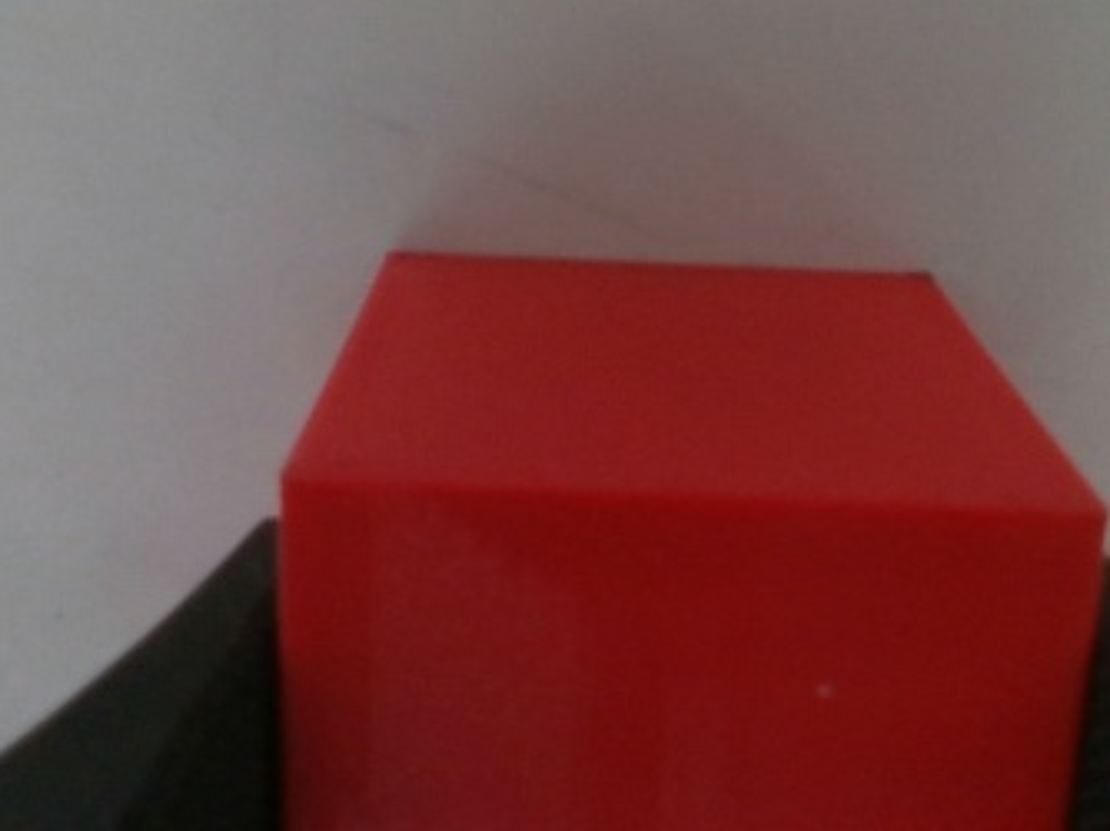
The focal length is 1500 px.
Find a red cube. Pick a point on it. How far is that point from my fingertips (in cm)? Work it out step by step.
Where the fingertips would meet: at (656, 630), depth ≈ 11.9 cm
Red cube: at (689, 533), depth ≈ 9.0 cm
Ahead = object depth − fingertip depth = 9.0 − 11.9 = -2.9 cm
Right of the fingertips ≈ 0.0 cm
Down from the fingertips ≈ -1.3 cm
Straight-line distance = √(ahead² + right² + down²) = √((-2.9)² + 0.0² + (-1.3)²) = 3.2 cm
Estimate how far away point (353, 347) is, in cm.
11.2
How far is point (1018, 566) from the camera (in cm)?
9.2
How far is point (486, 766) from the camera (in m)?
0.094
